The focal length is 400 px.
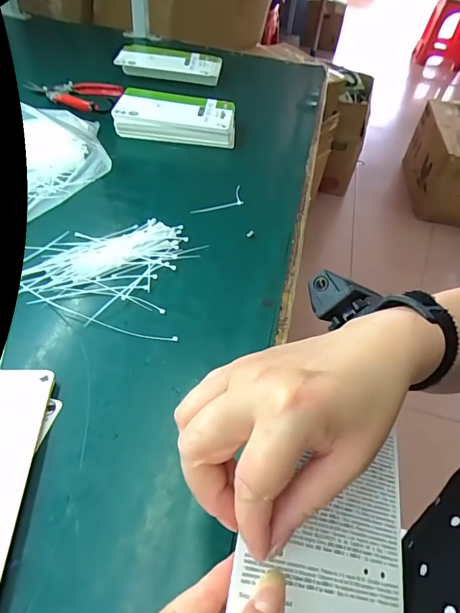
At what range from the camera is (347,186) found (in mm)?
1974

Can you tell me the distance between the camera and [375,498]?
0.775 feet

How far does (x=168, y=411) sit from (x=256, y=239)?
247 mm

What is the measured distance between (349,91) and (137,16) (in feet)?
3.348

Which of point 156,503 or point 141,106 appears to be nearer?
point 156,503

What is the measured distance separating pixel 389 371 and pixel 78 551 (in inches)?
9.18

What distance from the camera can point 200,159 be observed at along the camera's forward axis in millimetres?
621

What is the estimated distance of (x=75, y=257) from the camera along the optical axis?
0.442 meters

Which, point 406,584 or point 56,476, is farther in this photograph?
point 56,476

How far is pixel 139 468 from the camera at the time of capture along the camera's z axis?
30.6 centimetres

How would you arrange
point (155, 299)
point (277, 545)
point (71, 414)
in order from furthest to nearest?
point (155, 299) > point (71, 414) > point (277, 545)

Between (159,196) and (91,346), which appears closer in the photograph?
(91,346)

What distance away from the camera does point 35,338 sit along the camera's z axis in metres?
0.373

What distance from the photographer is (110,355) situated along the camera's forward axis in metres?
0.371

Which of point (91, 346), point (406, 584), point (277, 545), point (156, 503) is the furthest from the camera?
point (91, 346)

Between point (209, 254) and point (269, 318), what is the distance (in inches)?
4.47

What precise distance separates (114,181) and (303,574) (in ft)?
1.614

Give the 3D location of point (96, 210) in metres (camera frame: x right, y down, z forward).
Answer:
(-0.168, -0.121, 0.506)

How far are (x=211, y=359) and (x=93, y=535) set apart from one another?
16.4 centimetres

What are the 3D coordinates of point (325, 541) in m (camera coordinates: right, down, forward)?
(0.051, 0.125, 0.214)

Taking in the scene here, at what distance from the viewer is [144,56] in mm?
776

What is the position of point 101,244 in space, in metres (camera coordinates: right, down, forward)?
(-0.143, -0.069, 0.449)

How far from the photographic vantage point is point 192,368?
366 millimetres
